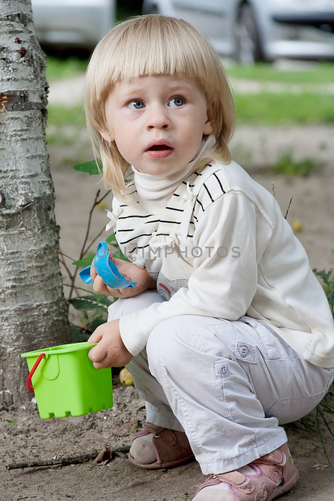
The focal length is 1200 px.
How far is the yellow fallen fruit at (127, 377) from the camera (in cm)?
450.8
